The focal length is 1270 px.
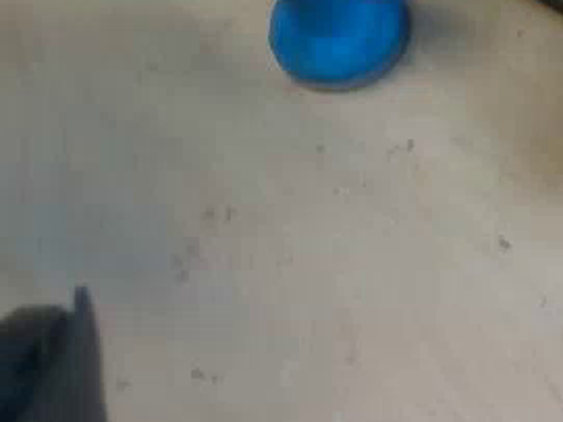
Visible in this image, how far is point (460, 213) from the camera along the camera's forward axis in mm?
413

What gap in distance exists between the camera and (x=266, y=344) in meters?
0.414

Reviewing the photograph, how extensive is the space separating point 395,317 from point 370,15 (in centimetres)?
10.9

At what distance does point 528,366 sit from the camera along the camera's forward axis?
0.380 m

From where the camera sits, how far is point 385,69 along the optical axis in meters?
0.449

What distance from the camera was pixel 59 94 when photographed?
0.497m

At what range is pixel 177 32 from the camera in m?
0.493

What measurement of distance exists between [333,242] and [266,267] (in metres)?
0.024

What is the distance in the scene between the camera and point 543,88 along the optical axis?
1.397 feet

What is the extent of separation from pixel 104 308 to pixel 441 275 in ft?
0.378

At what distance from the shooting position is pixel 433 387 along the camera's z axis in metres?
0.387

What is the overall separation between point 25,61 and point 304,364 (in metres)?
0.183

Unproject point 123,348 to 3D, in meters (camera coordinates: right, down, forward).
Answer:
(-0.051, 0.044, 0.431)

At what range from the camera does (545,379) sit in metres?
0.376

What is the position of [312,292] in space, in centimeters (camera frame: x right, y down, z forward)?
(1.0, 2.6, 41.8)

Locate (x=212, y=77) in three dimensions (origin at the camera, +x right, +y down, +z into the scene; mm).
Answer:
(-25, -50, 477)

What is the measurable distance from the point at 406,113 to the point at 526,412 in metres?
0.119

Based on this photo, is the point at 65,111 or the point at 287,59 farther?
the point at 65,111
